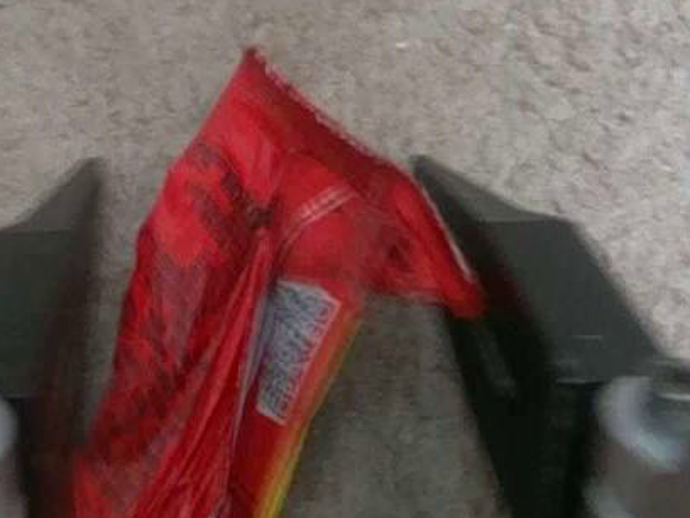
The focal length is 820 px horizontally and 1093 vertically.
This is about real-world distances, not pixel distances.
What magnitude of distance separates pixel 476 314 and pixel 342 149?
0.025 metres

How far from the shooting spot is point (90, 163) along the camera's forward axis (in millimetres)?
120

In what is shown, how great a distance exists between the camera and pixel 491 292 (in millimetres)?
111

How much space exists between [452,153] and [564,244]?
39 mm

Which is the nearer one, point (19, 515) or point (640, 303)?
point (19, 515)

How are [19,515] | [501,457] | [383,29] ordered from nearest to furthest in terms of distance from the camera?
[19,515] → [501,457] → [383,29]

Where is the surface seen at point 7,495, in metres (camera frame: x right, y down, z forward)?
(-0.035, 0.018, 0.081)

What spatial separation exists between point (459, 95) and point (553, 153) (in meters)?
0.018

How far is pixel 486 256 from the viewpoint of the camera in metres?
0.113

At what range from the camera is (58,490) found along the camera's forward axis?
0.093 meters

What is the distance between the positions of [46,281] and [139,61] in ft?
0.183

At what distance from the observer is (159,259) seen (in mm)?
112

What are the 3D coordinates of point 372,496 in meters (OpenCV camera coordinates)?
(0.003, 0.025, 0.117)

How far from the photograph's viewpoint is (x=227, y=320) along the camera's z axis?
10.8 centimetres

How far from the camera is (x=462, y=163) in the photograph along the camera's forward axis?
146 millimetres

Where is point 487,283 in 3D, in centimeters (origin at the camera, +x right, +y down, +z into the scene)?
(1.8, 0.2, 11.2)

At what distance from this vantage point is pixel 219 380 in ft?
0.343

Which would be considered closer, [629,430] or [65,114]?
[629,430]

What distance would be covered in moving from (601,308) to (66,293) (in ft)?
0.207

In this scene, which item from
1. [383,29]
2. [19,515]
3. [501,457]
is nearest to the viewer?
[19,515]

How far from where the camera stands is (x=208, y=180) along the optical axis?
0.381 ft

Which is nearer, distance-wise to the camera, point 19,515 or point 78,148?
point 19,515
